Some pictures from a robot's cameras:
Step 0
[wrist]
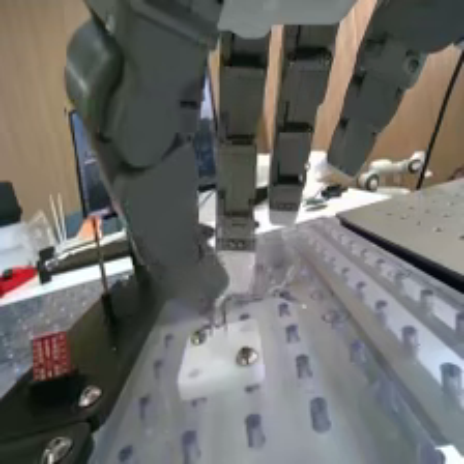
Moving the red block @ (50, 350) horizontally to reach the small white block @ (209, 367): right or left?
Right

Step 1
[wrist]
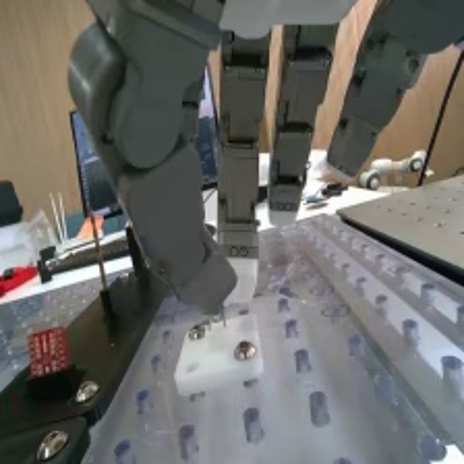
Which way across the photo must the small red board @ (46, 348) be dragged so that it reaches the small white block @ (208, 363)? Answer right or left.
Right

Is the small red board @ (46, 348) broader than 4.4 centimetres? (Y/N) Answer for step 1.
N

